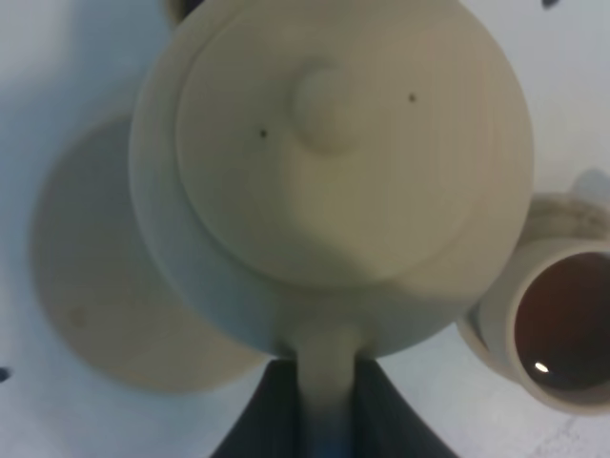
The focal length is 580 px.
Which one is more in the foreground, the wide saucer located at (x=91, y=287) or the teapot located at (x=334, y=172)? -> The teapot
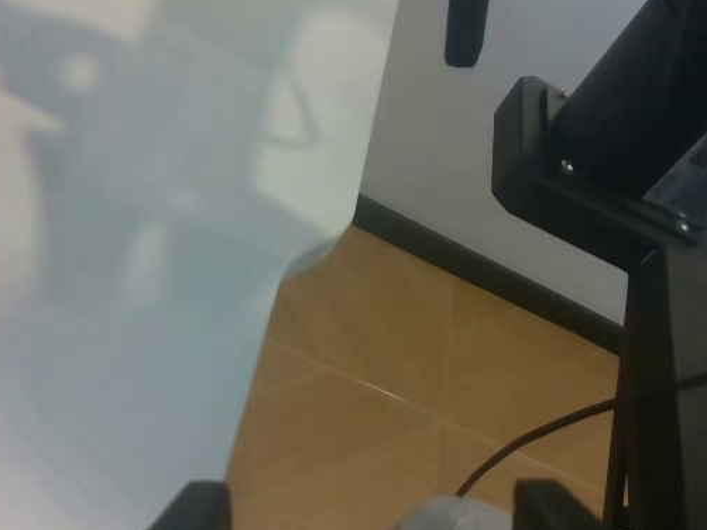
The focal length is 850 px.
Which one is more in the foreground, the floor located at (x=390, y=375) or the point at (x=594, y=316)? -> The floor located at (x=390, y=375)
